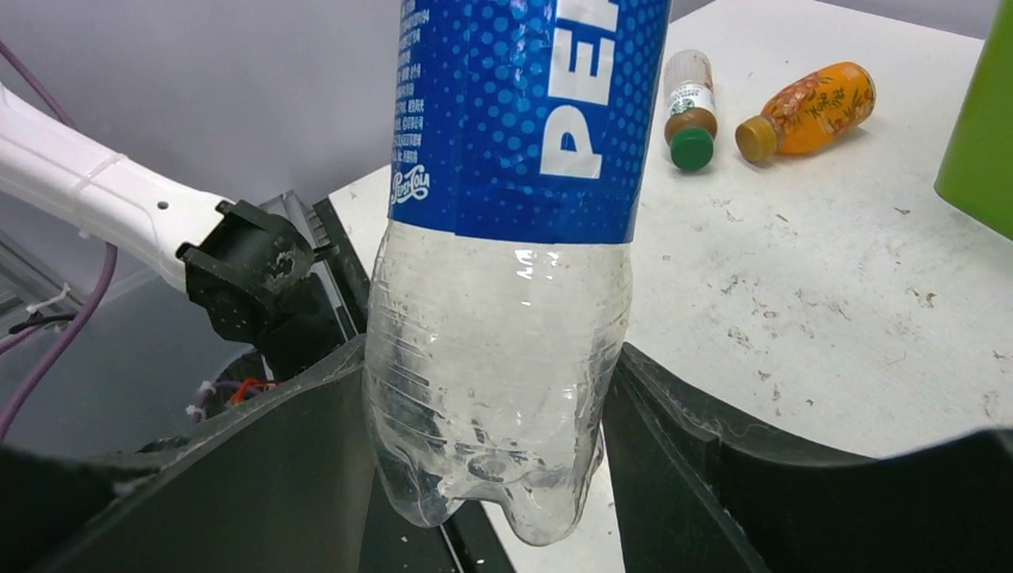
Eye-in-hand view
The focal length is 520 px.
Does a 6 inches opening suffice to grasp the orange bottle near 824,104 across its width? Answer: yep
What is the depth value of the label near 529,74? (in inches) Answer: 3.4 inches
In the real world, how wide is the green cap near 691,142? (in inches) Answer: 1.5 inches
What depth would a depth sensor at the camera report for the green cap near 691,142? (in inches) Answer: 19.7 inches
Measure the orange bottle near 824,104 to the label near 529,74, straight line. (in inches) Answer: 19.8 inches
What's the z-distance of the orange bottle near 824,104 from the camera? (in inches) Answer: 18.7 inches
